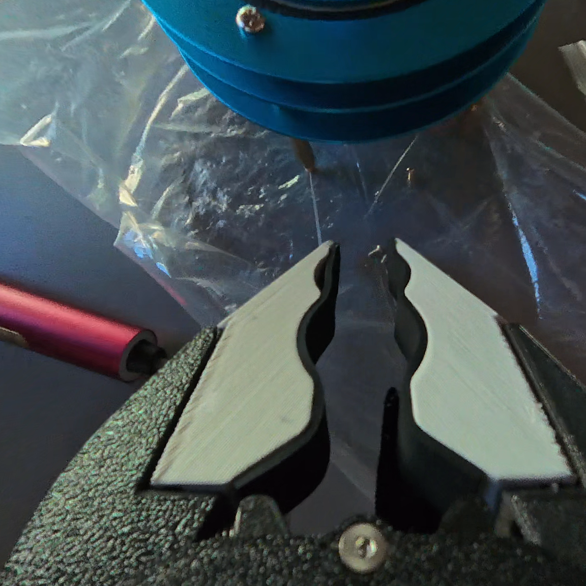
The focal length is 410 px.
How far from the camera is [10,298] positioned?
0.563 feet

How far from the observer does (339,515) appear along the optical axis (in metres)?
0.146

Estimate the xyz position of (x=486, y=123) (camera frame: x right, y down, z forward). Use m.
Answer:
(0.079, -0.069, 0.152)

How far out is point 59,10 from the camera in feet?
0.673

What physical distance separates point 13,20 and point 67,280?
0.126m

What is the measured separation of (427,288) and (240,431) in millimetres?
57

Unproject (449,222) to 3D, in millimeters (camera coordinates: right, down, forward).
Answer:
(62, -28, 150)

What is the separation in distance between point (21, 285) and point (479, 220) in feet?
0.605

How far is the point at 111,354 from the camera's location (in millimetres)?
156

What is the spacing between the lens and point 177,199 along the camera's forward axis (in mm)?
178

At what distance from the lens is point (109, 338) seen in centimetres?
15.9

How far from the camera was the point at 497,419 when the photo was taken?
0.067 meters

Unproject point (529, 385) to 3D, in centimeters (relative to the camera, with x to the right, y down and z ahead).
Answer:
(4.6, 1.8, 7.2)

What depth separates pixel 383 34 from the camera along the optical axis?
0.298 feet

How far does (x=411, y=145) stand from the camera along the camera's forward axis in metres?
0.158
